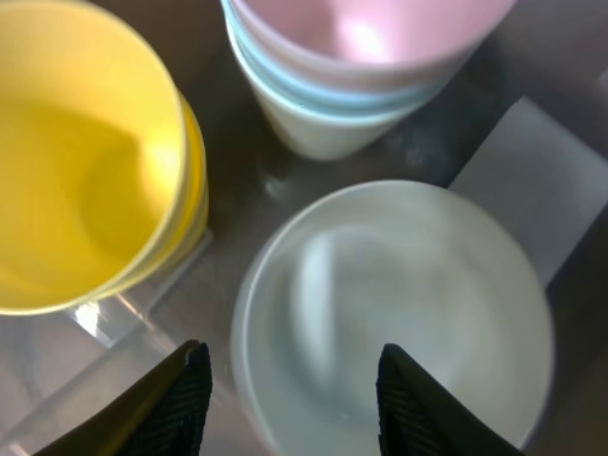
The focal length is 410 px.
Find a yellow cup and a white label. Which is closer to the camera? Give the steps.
Yellow cup: at (28, 166), depth ≈ 14.2 cm
White label: at (533, 166), depth ≈ 21.7 cm
Comparison: 14.2 < 21.7
Closer to the camera: yellow cup
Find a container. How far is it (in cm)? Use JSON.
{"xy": [445, 317], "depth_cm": 20.1}
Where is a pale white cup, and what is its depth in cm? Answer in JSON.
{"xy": [394, 331], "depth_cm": 20.2}
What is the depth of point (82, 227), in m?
0.173
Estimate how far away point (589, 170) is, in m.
0.219
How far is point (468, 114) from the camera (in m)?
0.221
